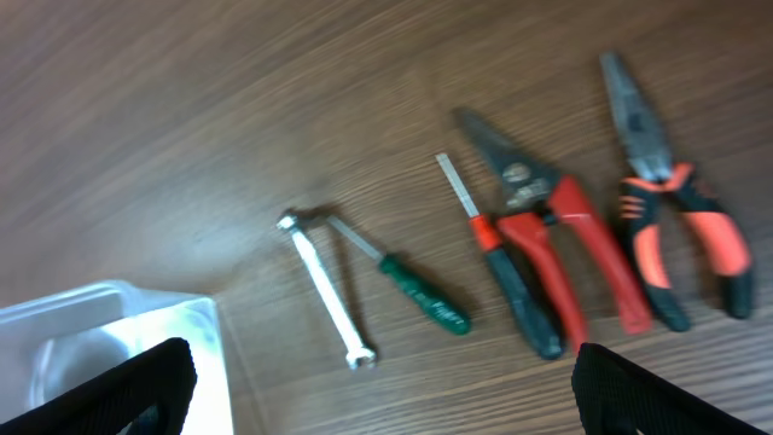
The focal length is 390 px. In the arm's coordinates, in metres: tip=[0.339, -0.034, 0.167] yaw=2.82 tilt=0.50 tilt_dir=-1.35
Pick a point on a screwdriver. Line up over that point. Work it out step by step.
Screwdriver: at (423, 291)
Spot straight below the gripper: (456, 267)
Gap right in the image ≈ -0.021 m
Gap up in the image ≈ -0.015 m
Image right, in the arm's axes = (cos(yaw), sin(yaw)) = (cos(2.82), sin(2.82)) = (-0.949, 0.316)
Image up, in the arm's axes = (-sin(yaw), cos(yaw)) = (-0.316, -0.949)
Move = gap right × image right + gap up × image up = -0.021 × (-0.949, 0.316) + (-0.015) × (-0.316, -0.949) = (0.025, 0.008) m
New position = tip + move = (0.339, -0.034) + (0.025, 0.008) = (0.364, -0.026) m
Distance to move = √(0.025² + 0.008²) = 0.026 m
Lined up before the move (within 0.02 m)? 0.026 ≥ 0.02, so no
